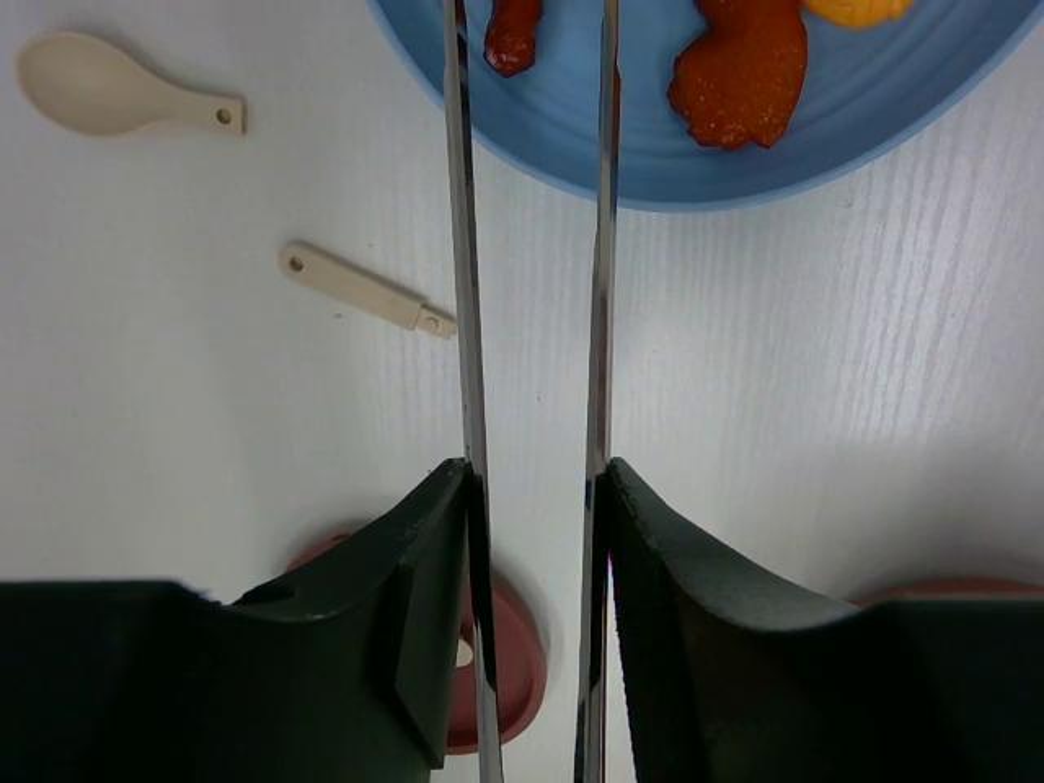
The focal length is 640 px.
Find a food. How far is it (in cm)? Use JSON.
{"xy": [738, 82], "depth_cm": 18.1}
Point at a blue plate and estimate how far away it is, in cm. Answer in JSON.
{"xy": [878, 82], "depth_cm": 18.1}
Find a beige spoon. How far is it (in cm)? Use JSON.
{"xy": [82, 82], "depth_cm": 21.9}
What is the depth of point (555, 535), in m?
0.285
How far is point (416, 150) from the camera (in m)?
0.224
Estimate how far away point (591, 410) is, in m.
0.260
